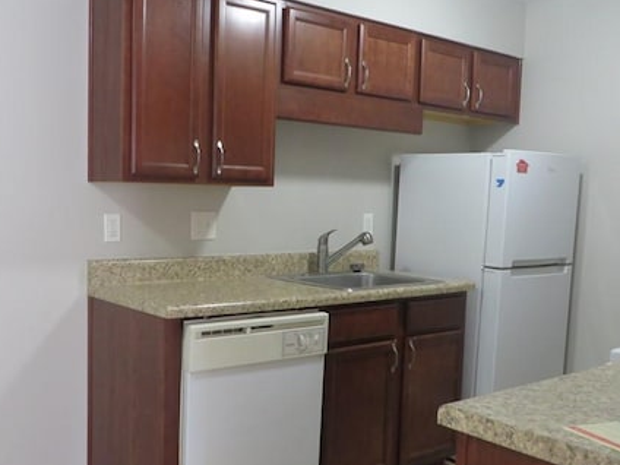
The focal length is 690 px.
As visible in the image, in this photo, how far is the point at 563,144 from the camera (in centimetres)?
382

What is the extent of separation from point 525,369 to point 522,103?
1.49m

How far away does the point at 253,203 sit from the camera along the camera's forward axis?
3161mm

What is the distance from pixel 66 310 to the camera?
2.59 metres

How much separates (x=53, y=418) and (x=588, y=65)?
313 centimetres

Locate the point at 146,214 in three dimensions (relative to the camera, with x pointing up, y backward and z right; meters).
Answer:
(0.08, -2.78, -0.67)

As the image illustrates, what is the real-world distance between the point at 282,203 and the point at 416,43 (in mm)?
999

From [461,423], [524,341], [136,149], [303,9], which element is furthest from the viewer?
[524,341]

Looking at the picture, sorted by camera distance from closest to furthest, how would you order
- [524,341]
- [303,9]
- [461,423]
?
1. [461,423]
2. [303,9]
3. [524,341]

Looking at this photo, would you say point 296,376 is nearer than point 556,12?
Yes

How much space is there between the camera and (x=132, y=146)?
2397 mm

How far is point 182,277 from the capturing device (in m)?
2.87

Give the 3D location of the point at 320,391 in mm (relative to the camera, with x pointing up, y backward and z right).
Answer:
(-601, -2587, 40)

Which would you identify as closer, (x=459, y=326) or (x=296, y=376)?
(x=296, y=376)

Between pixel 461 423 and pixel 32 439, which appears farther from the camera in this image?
pixel 32 439

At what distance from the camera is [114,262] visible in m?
2.67

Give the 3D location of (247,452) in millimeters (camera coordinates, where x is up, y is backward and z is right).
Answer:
(-776, -2384, -219)

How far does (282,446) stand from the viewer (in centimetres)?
248

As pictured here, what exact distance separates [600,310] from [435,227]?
989 mm

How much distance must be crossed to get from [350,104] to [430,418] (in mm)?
1458

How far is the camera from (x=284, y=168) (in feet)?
10.8

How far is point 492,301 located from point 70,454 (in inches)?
78.4

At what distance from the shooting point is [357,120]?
10.3 feet
